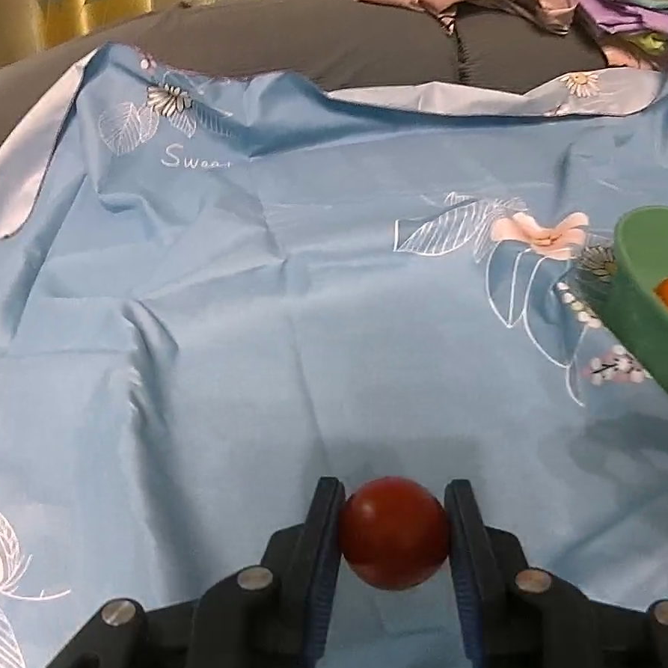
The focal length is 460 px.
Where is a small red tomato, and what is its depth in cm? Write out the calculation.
Location: (392, 524)
Edge pixels: (355, 572), (432, 495)
Apparent span = √((432 - 355)² + (572 - 495)²) = 109 px
Actual span ≈ 2.6 cm
Distance = focal length · actual span / apparent span = 460 · 2.6 / 109 = 11.0 cm
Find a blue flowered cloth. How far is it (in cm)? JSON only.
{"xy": [213, 298], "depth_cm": 28.8}
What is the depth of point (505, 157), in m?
0.495
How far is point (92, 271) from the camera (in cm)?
32.3
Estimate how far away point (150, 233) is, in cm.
35.4
